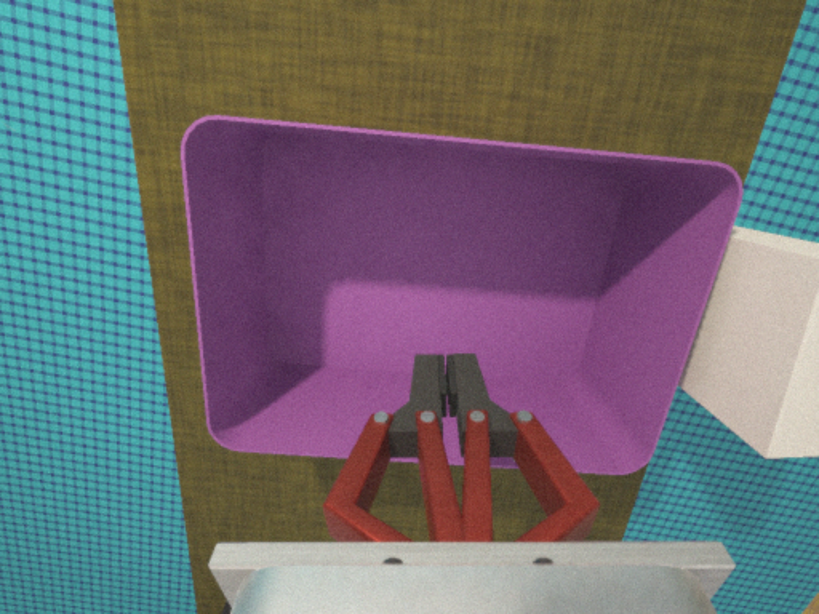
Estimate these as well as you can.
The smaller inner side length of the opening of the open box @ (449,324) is 162 mm.
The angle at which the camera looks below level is 70 degrees.
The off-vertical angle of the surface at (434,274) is 90 degrees.
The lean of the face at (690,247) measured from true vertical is 0 degrees.
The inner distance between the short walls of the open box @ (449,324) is 237 mm.
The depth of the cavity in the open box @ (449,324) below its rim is 98 mm.
